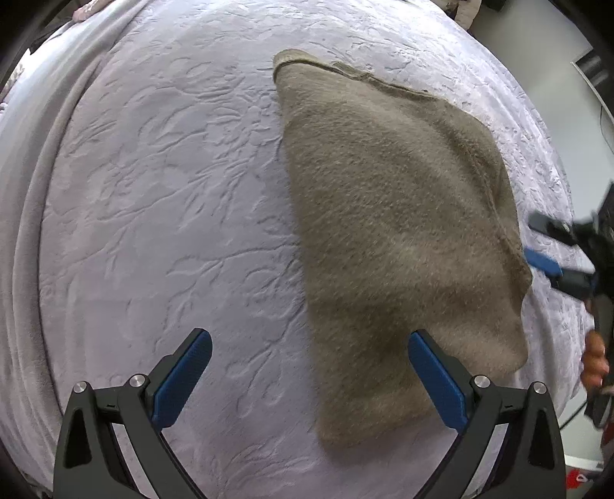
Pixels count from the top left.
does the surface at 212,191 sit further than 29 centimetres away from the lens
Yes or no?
no

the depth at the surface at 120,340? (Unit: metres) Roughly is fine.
0.13

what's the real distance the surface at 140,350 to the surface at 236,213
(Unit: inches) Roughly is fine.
5

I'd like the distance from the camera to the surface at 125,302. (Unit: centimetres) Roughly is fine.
13

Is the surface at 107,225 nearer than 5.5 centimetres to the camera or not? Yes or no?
no

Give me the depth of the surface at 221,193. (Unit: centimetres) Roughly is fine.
14

